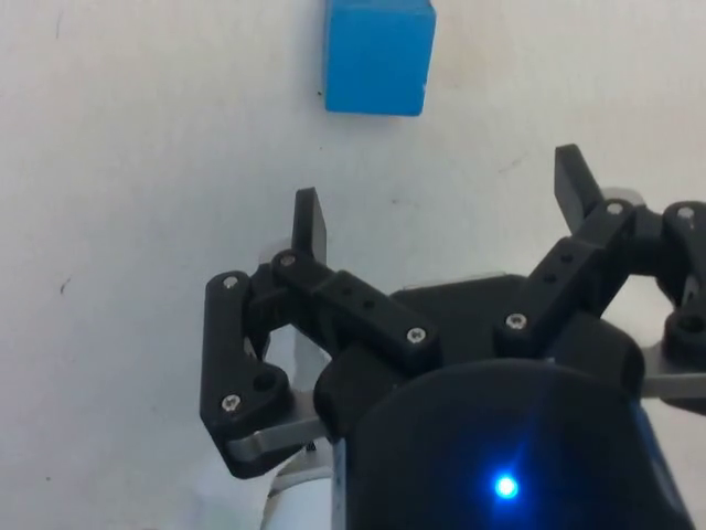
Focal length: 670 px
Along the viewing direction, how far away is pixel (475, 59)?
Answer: Somewhere near 36.9 cm.
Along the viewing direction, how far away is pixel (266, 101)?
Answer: Somewhere near 37.6 cm.
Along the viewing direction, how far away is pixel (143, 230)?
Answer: Somewhere near 42.3 cm.
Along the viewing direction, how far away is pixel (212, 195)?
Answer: Somewhere near 41.0 cm.
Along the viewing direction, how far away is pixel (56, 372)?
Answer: Somewhere near 49.2 cm.
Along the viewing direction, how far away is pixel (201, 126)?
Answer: Somewhere near 38.3 cm.
